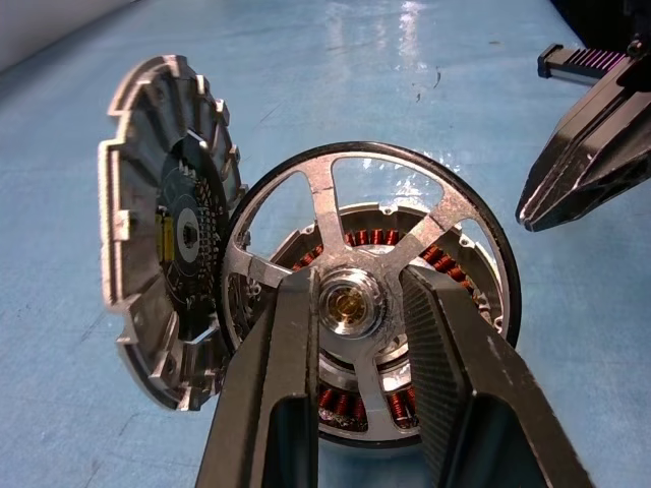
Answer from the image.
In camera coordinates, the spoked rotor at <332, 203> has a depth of 10.9cm.
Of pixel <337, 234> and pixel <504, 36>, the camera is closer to pixel <337, 234>.
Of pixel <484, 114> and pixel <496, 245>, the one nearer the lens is pixel <496, 245>.
